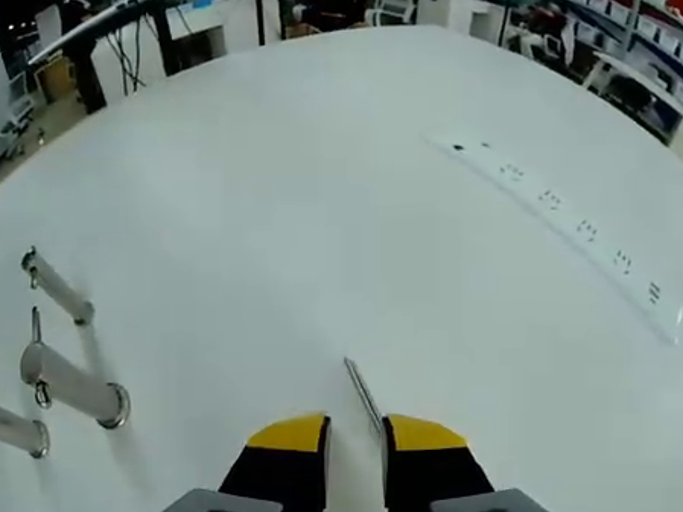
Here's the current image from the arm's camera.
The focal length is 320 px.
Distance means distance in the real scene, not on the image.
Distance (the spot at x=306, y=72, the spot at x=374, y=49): 177 mm
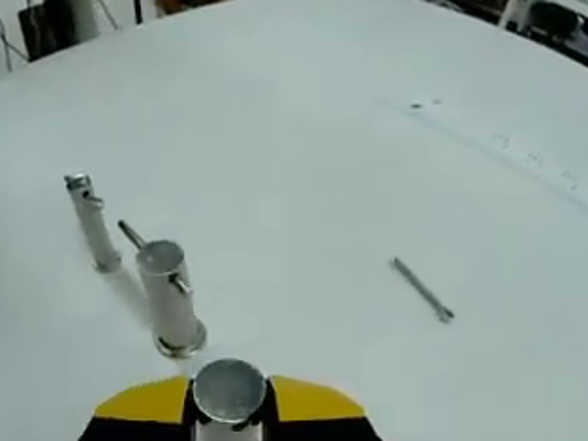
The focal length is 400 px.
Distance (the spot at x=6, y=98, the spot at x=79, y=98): 123 mm
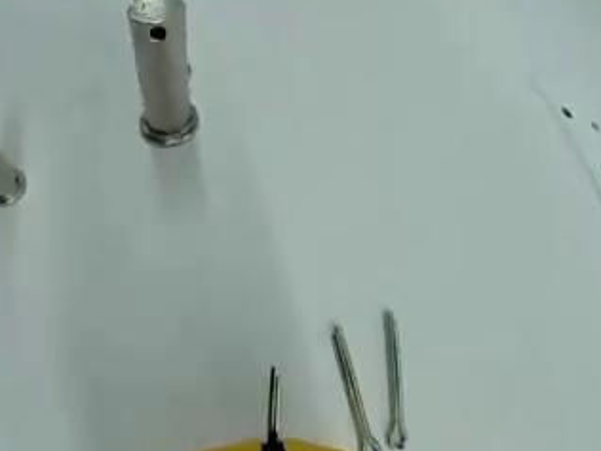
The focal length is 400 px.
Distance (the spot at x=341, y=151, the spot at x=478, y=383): 117 mm
